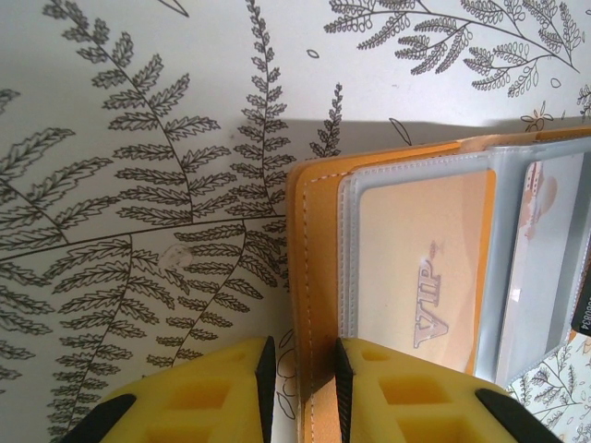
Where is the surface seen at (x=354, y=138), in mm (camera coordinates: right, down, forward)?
(15, -22, 96)

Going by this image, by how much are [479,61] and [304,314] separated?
0.093 m

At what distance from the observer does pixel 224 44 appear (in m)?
0.075

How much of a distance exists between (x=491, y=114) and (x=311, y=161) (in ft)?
0.247

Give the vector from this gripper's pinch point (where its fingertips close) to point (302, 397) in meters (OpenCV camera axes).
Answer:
(-0.001, 0.012, 0.001)

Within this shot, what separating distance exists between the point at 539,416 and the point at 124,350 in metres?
0.222

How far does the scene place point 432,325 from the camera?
0.366ft

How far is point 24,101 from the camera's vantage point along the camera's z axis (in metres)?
0.063

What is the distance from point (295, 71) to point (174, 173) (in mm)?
36

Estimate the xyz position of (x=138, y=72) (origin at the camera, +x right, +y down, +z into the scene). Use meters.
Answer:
(-0.031, -0.029, 0.069)

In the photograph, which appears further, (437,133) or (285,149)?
(437,133)

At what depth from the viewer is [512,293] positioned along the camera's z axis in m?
0.127

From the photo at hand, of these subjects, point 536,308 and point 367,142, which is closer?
point 367,142

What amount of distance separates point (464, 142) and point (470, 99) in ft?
0.063

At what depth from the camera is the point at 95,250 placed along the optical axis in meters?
0.074

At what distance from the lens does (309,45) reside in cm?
8.4

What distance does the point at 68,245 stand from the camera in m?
0.071

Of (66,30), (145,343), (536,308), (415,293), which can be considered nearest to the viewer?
(66,30)

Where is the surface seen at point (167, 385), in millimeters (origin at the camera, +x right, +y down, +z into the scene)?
(-25, 31, 68)

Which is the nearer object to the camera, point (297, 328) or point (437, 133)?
point (297, 328)

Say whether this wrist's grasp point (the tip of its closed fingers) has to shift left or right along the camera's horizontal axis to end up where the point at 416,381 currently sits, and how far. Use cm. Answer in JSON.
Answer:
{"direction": "right", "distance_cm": 2.1}

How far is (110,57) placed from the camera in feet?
0.219

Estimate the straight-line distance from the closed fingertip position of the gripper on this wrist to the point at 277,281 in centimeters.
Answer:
2.0

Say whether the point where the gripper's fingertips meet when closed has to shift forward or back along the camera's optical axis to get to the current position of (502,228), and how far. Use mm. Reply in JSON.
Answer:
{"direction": "forward", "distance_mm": 22}

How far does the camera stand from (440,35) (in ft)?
0.331

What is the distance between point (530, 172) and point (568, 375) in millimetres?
153

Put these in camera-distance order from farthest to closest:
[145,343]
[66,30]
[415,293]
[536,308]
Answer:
[536,308] > [415,293] > [145,343] > [66,30]
